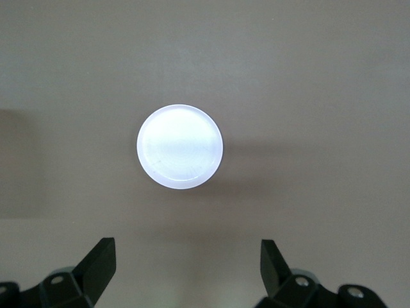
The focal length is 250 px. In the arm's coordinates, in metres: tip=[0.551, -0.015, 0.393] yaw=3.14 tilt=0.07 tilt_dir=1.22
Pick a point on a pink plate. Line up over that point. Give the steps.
Pink plate: at (180, 146)
Going straight down, the gripper lands at: (204, 150)
Gap right in the image: about -0.051 m
Gap up in the image: about 0.010 m
Image right, in the arm's axes = (cos(yaw), sin(yaw)) = (cos(3.14), sin(3.14)) = (-1.000, 0.002)
Image up, in the arm's axes = (-sin(yaw), cos(yaw)) = (-0.002, -1.000)
Move = gap right * image right + gap up * image up = -0.051 * (-1.000, 0.002) + 0.010 * (-0.002, -1.000) = (0.051, -0.010) m
Goal = tip + move = (0.551, -0.015) + (0.051, -0.010) = (0.602, -0.025) m
Length of the move = sqrt(0.051^2 + (-0.010)^2) = 0.052 m
Already lined up (within 0.02 m)? 0.052 >= 0.02, so no
